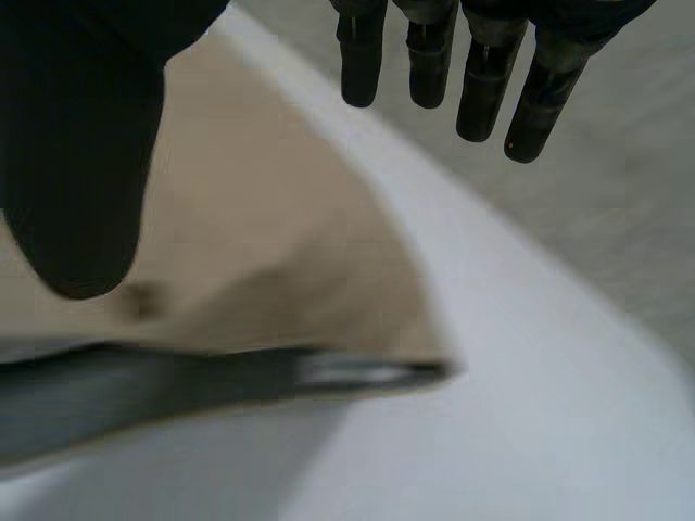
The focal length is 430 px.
Input: I'm trying to tell which is farther from the camera, point [437, 480] or point [54, 353].
(1) point [54, 353] (2) point [437, 480]
Output: (2)
Input: How far back from point [431, 389] is point [619, 465] along the optical axis?
(1) 15.0 cm (2) 9.4 cm (3) 5.8 cm (4) 3.6 cm
Output: (3)
Input: Say which is more distant from the camera: point [274, 109] or point [40, 410].
(1) point [40, 410] (2) point [274, 109]
Output: (2)
Input: How far from the camera would you say point [293, 115] is?
(1) 31.4 cm (2) 19.7 cm (3) 50.1 cm
Output: (3)
Input: If I drew a straight line from point [54, 353] to point [437, 480], how long would it be?
(1) 9.9 cm (2) 21.4 cm
Output: (2)
Input: Let me check the distance from point [274, 109] to point [619, 465].
(1) 48.1 cm (2) 197.1 cm (3) 97.4 cm
Output: (1)
Input: What's the 3D distance point [40, 410] to point [293, 115]?
(1) 239.9 cm (2) 132.5 cm (3) 73.2 cm (4) 40.4 cm
Output: (4)
